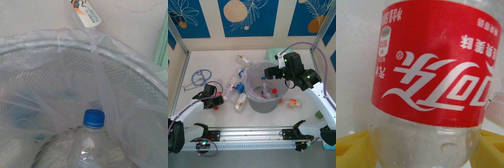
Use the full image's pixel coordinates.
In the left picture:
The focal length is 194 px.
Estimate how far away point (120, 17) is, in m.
0.521
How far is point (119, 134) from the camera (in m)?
0.304
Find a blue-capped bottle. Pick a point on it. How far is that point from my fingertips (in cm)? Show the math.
Where the fingertips would meet: at (87, 154), depth ≈ 9.4 cm
Blue-capped bottle: at (87, 164), depth ≈ 27.2 cm
Forward = object depth − fingertip depth = 27.2 − 9.4 = 17.8 cm
Right of the fingertips ≈ 0.2 cm
Down from the fingertips ≈ 7.8 cm
Distance = √(forward² + right² + down²) = √(17.8² + 0.2² + 7.8²) = 19.4 cm
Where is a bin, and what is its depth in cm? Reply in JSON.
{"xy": [154, 129], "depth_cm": 17.6}
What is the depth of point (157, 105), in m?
0.145
